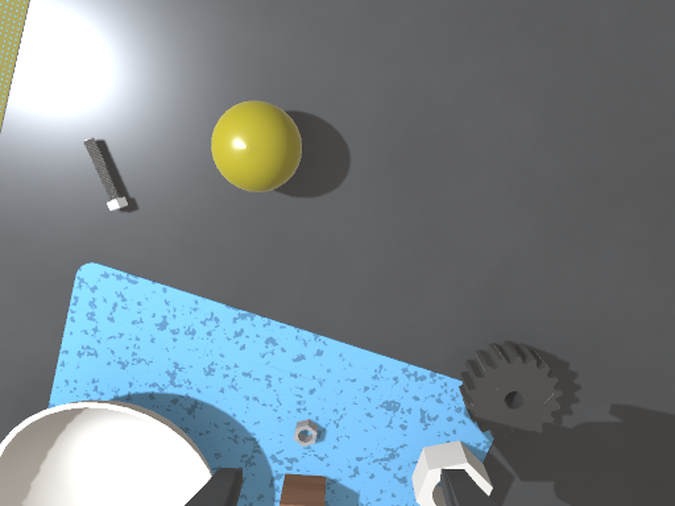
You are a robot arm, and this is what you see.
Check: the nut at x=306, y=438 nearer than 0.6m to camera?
yes
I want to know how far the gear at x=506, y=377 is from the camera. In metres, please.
0.255
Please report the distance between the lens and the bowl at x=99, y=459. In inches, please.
11.5
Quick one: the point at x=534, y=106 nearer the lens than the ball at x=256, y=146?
no
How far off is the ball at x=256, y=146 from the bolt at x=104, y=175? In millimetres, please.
95
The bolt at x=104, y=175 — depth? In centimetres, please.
24.8
